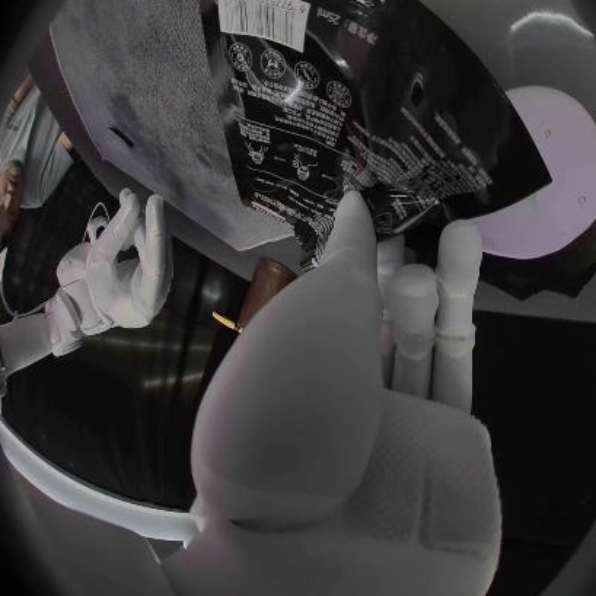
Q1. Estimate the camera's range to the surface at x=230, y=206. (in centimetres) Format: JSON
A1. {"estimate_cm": 20.1}

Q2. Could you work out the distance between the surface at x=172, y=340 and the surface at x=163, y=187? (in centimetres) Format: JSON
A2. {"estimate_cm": 125.9}

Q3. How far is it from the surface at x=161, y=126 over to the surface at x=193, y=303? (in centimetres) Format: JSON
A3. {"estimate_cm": 132.2}

